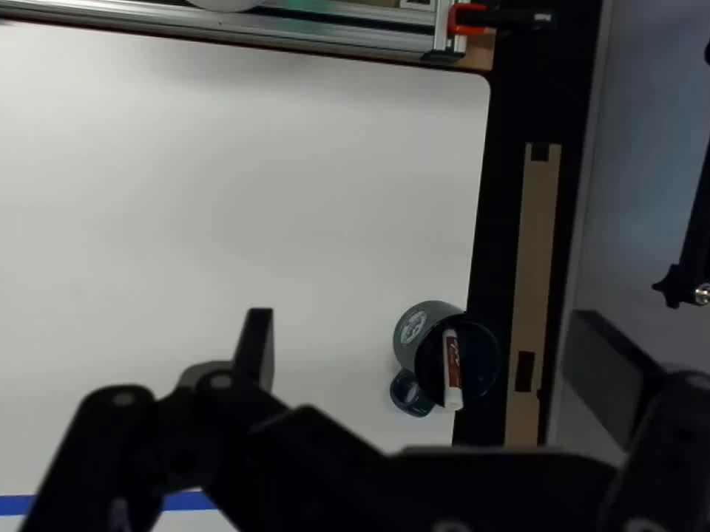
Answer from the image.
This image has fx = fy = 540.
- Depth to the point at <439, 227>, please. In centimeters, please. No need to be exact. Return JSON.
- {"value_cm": 64}
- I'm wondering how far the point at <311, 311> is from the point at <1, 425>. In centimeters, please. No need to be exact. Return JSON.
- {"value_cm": 35}
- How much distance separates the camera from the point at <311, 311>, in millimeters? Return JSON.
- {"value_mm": 616}
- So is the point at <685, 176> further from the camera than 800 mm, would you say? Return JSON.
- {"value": true}
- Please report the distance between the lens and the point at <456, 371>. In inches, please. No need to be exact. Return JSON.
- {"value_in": 23}
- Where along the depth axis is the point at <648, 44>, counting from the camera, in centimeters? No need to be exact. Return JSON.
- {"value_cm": 139}
